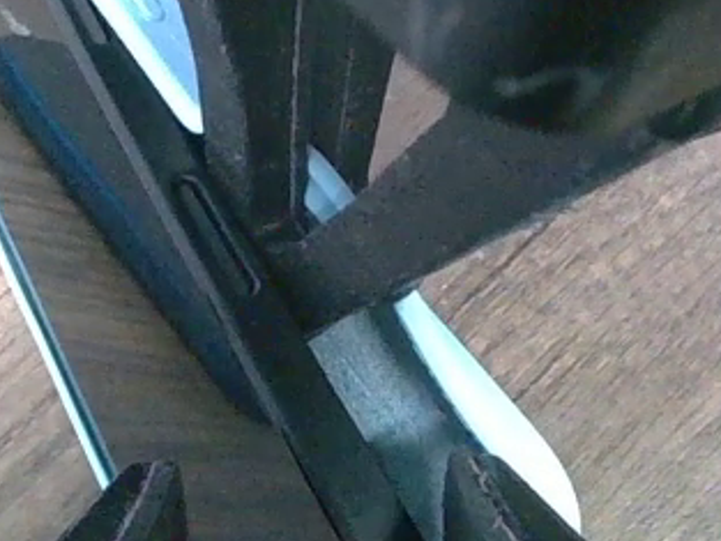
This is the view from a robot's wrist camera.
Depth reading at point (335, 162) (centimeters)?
11.1 cm
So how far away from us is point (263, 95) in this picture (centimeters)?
9.7 cm
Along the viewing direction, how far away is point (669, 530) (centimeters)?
16.4 cm
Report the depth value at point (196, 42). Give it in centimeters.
9.4 cm
